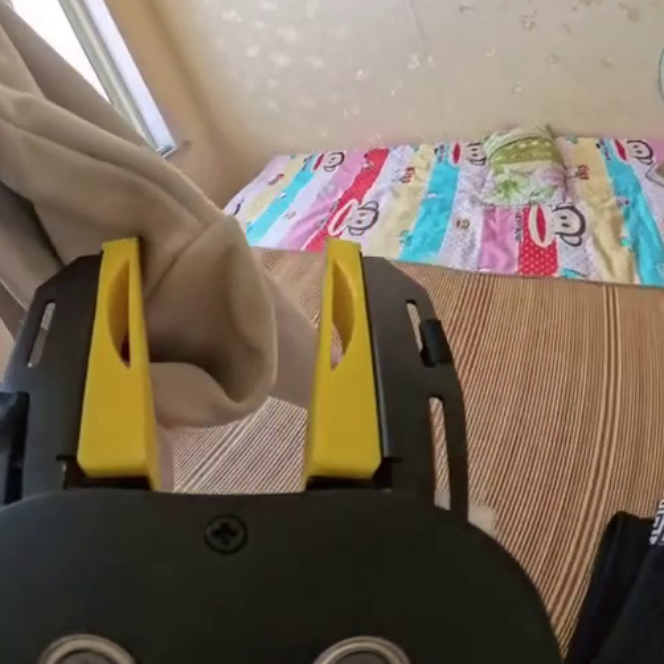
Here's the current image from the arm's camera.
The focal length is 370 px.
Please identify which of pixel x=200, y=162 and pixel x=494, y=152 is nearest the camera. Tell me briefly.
Comparing how far pixel x=200, y=162 and pixel x=494, y=152 are from the camera, the nearer is pixel x=494, y=152.
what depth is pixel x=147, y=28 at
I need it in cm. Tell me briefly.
Along the camera's viewing axis, pixel x=147, y=28 is 142.6 centimetres out.
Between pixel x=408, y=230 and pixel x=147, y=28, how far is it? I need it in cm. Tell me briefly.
As the crow flies, pixel x=147, y=28 to pixel x=408, y=230 is 184.4 centimetres.
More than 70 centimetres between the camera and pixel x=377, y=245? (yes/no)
Yes
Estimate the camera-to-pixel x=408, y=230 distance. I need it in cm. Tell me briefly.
Pixel x=408, y=230 lies at roughly 119.2 centimetres from the camera.
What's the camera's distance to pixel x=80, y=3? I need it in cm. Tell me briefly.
Along the camera's viewing axis, pixel x=80, y=3 is 115.5 centimetres out.
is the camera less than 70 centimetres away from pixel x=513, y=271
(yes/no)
No
